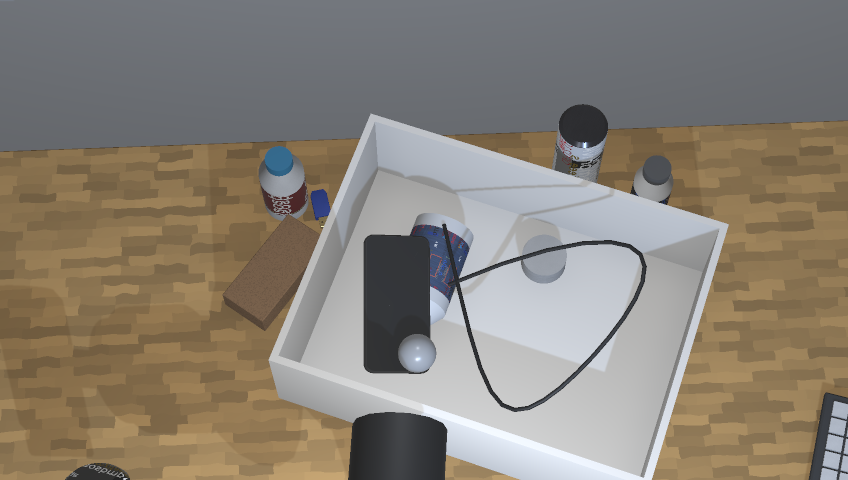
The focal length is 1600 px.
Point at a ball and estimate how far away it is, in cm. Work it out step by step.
Pixel: (417, 353)
Edges: (398, 353), (435, 353)
Apparent size = 435 - 398 = 37 px
Actual size ~ 3.8 cm
Depth = focal length * actual size / apparent size = 1600 * 3.8 / 37 = 164.3 cm
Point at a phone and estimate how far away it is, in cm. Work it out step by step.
Pixel: (394, 298)
Edges: (396, 235), (396, 373)
Apparent size = 373 - 235 = 138 px
Actual size ~ 14.6 cm
Depth = focal length * actual size / apparent size = 1600 * 14.6 / 138 = 169.3 cm
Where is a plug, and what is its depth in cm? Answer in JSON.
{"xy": [320, 206], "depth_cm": 181.5}
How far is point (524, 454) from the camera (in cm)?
161.0
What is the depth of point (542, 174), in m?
1.709
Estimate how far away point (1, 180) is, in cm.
184.0
